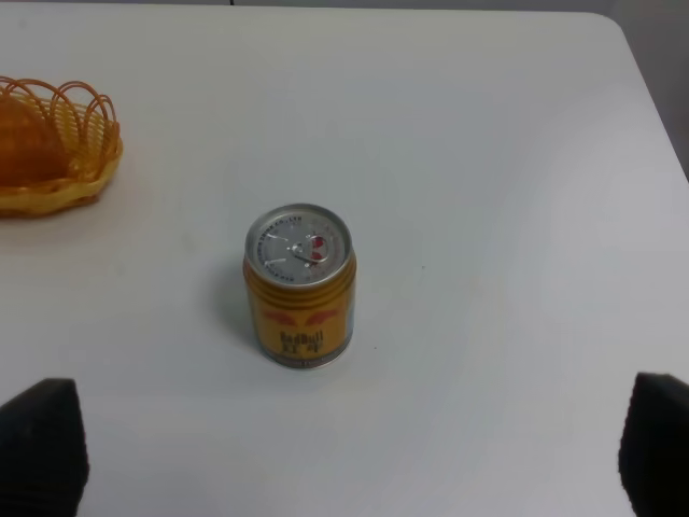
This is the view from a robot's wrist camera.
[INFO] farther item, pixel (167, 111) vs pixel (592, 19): pixel (592, 19)
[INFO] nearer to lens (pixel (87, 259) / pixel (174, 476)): pixel (174, 476)
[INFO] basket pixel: (65, 189)
